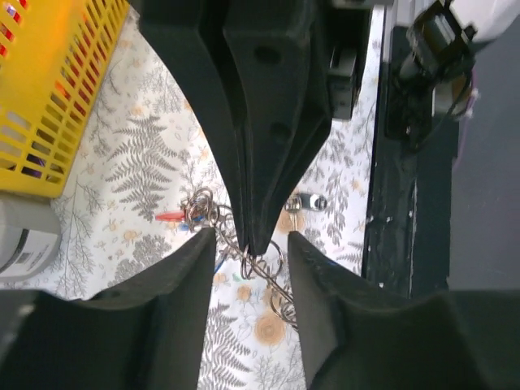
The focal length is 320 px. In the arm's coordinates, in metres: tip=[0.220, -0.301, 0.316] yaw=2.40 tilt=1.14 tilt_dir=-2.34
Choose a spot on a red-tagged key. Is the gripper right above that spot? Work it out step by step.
Red-tagged key: pixel (174, 215)
Spot straight below the gripper: (249, 238)
Gap right in the picture ≈ -0.092 m
Gap up in the picture ≈ 0.068 m
Picture right, in the arm's axes = (cos(yaw), sin(yaw)) = (cos(2.40), sin(2.40)) = (-0.737, 0.675)
Picture up, in the arm's axes = (-sin(yaw), cos(yaw)) = (-0.675, -0.737)
Move = gap right × picture right + gap up × picture up = -0.092 × (-0.737, 0.675) + 0.068 × (-0.675, -0.737) = (0.022, -0.112) m
Goal = tip + move = (0.220, -0.301) + (0.022, -0.112) = (0.242, -0.413) m
Length of the move = √(0.022² + (-0.112)²) = 0.114 m
Lined up (within 0.02 m)? 0.114 ≥ 0.02, so no
